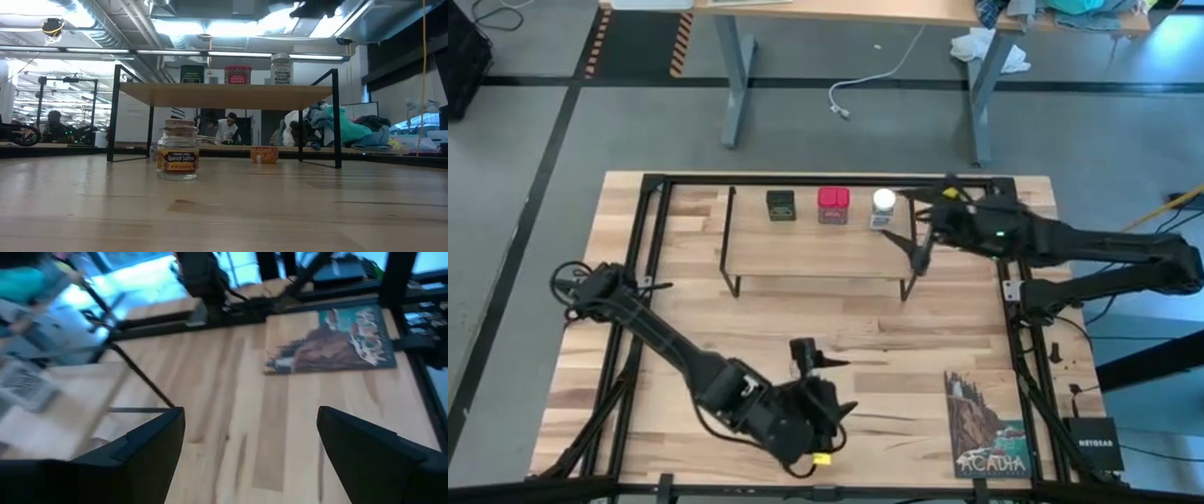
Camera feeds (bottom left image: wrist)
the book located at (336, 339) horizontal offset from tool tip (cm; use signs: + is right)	20.0
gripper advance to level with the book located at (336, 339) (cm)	33.6
